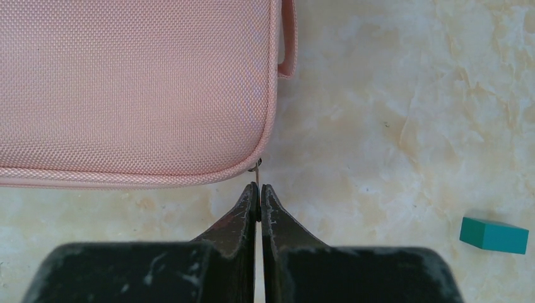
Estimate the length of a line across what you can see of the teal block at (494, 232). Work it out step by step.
True span ~ 2.7 cm
Edge pixels: (491, 250), (496, 222)
Apparent span = sqrt((496 - 491)**2 + (250 - 222)**2) = 28 px
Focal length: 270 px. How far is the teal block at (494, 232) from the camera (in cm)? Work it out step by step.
Distance from the camera = focal length * true span / apparent span = 270 * 2.7 / 28 = 26.0 cm
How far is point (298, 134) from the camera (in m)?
0.25
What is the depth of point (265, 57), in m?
0.14
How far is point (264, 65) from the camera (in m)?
0.14
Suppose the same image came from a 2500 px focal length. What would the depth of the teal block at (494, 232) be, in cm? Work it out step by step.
Distance from the camera = focal length * true span / apparent span = 2500 * 2.7 / 28 = 241.1 cm
